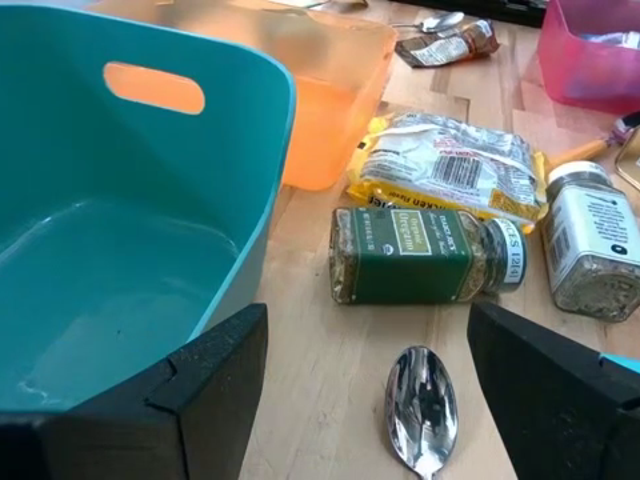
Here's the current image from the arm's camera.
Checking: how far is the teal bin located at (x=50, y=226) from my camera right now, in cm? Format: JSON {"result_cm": 27.7}
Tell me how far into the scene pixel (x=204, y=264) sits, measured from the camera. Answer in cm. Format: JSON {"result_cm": 26.4}
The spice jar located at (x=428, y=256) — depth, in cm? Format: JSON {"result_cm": 22.8}
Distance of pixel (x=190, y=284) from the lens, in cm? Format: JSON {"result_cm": 25.4}
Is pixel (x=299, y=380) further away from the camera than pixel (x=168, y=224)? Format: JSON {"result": false}
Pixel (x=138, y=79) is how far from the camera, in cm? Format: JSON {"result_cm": 25.0}
